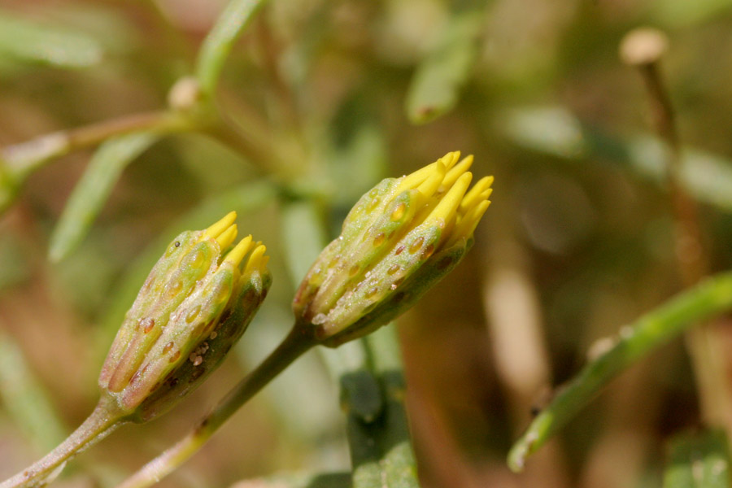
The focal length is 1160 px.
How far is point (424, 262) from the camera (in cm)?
4.6
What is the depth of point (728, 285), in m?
0.06
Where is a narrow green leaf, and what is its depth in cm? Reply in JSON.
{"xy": [94, 189], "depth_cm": 6.0}
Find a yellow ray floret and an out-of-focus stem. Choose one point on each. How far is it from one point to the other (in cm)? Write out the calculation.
Yellow ray floret: pixel (427, 172), depth ≈ 4.6 cm
Out-of-focus stem: pixel (686, 228), depth ≈ 6.3 cm
Gap in the image plane ≈ 1.5 cm
Depth gap = 6.3 - 4.6 = 1.7 cm
Distance = sqrt(gap in the image plane^2 + depth gap^2) = sqrt(1.5^2 + 1.7^2) = 2.3 cm
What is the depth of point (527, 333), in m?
0.07
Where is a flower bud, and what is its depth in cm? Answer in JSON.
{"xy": [184, 320], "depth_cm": 4.5}
